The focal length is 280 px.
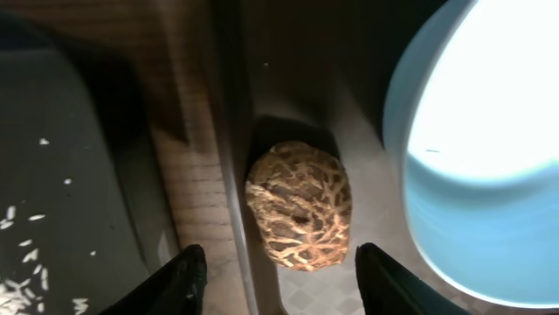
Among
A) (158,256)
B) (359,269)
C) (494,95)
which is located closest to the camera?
(359,269)

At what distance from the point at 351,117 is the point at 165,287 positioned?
0.09m

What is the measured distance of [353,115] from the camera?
11.9 cm

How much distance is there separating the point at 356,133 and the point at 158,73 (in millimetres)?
85

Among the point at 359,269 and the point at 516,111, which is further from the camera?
the point at 516,111

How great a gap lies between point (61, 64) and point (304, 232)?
0.372ft

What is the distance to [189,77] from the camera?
11.2 cm

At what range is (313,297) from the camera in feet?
0.52

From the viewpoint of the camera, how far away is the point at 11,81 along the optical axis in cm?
10.9

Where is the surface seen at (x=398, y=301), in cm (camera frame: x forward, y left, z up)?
(6.4, -2.7, -3.3)

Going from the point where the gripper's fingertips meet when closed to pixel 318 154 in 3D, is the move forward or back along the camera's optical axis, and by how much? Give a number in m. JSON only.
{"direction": "forward", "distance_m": 0.017}

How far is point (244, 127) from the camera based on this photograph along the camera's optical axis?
12.0 cm

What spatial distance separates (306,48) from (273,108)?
2.6 cm

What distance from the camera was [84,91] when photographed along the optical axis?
112 millimetres

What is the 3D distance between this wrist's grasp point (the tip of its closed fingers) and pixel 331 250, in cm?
2.8

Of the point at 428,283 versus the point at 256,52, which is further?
the point at 428,283

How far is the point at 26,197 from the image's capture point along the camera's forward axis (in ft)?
0.42

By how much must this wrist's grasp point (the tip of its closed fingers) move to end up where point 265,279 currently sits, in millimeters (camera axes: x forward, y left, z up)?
(55, 8, -30)

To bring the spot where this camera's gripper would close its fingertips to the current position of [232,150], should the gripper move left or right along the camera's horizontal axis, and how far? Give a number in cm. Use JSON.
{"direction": "left", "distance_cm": 2.0}

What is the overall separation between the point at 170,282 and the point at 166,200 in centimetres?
7.2

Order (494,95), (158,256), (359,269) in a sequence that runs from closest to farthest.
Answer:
(359,269), (494,95), (158,256)

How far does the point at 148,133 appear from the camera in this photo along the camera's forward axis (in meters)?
0.12

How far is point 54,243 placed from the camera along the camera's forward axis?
137 mm

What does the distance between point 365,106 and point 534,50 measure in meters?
0.07

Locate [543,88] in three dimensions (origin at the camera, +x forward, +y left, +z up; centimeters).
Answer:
(11.4, -10.6, 2.8)

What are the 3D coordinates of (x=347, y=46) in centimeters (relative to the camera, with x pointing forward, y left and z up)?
(10.9, -2.5, 4.3)
